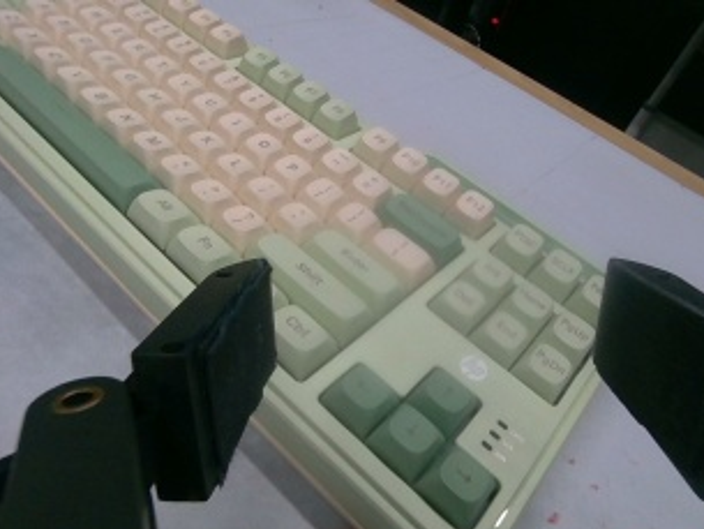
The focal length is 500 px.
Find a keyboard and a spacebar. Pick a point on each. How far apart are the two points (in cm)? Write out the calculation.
Keyboard: at (204, 165), depth ≈ 20.8 cm
Spacebar: at (88, 148), depth ≈ 19.2 cm
Gap in the image plane ≈ 3.9 cm
Depth gap = 20.8 - 19.2 = 1.6 cm
Straight-line distance = √(gap in the image plane² + depth gap²) = √(3.9² + 1.6²) = 4.2 cm
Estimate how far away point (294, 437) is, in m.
0.149
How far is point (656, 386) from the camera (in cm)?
8.4
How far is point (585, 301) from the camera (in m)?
0.202
